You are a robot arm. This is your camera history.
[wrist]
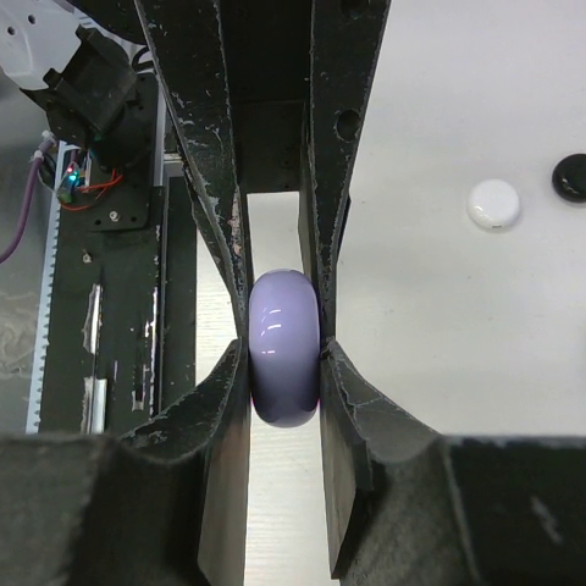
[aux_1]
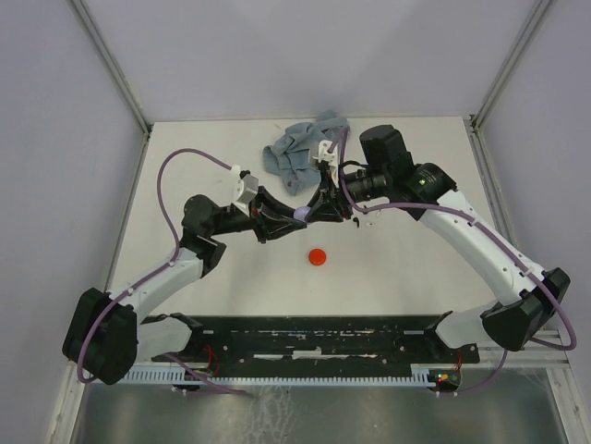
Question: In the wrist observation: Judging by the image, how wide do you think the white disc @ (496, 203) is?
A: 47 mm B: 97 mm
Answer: A

